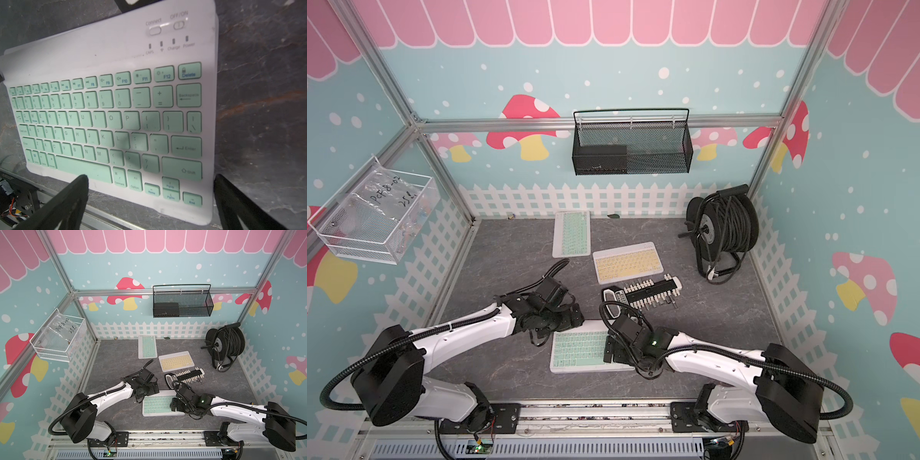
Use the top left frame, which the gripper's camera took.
[INFO] the keypad at pixel (109, 119) sideways distance from gripper: Left by 39mm
[INFO] wrist image vertical delta from the gripper axis to the keypad at pixel (109, 119): Up by 29mm
[INFO] the keypad at pixel (109, 119) distance along gripper axis: 41mm
